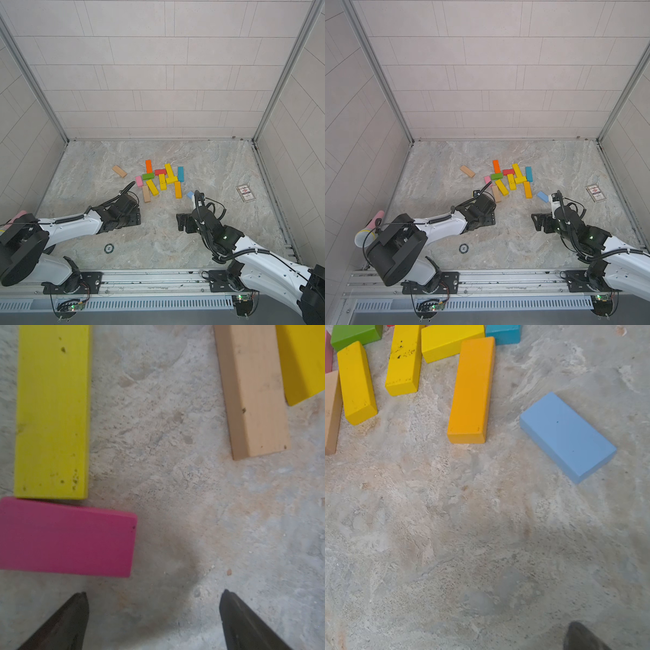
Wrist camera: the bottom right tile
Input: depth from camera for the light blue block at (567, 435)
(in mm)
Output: About 192 mm from the camera.
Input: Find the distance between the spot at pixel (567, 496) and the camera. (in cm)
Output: The spot at pixel (567, 496) sits about 19.4 cm away.
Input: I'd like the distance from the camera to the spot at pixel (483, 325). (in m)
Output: 0.237 m, roughly.
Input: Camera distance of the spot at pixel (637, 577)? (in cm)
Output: Estimated at 17.4 cm.
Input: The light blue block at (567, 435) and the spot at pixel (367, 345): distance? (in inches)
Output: It's about 9.7 in.
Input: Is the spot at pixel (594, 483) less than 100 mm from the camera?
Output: no
